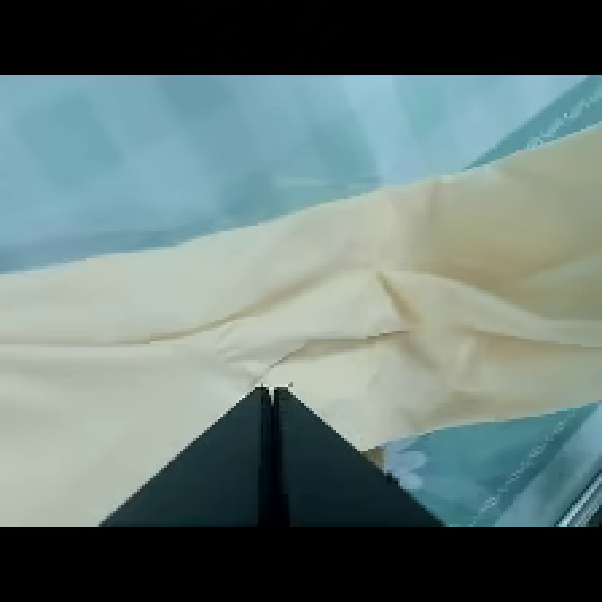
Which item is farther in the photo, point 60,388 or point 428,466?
point 428,466

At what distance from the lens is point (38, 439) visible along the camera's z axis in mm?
334

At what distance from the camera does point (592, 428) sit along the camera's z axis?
590mm

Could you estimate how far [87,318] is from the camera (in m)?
0.339

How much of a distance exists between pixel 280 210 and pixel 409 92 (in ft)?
0.428

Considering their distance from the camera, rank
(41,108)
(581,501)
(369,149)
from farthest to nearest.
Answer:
(581,501), (369,149), (41,108)

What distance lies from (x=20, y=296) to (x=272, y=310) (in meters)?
0.145

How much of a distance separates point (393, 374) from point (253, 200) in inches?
6.15

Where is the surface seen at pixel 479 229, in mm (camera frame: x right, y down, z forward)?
(136, -56, 441)

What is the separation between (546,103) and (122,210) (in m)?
0.358

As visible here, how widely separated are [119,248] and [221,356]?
0.284 ft

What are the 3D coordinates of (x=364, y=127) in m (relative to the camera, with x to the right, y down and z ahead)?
(0.054, -0.119, 0.418)

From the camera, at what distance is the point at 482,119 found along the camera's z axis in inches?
18.66

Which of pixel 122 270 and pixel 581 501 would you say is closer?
pixel 122 270

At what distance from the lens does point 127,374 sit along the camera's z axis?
354mm

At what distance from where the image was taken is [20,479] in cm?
33.2

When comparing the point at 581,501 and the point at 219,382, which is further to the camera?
the point at 581,501

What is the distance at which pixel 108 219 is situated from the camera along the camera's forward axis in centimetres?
33.7

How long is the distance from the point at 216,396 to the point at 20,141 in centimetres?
17.4

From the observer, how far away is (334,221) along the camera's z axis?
41.1 centimetres

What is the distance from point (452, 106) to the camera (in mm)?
457

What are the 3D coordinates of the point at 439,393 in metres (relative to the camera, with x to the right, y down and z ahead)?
(0.113, 0.058, 0.458)

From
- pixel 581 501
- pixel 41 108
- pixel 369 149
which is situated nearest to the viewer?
pixel 41 108
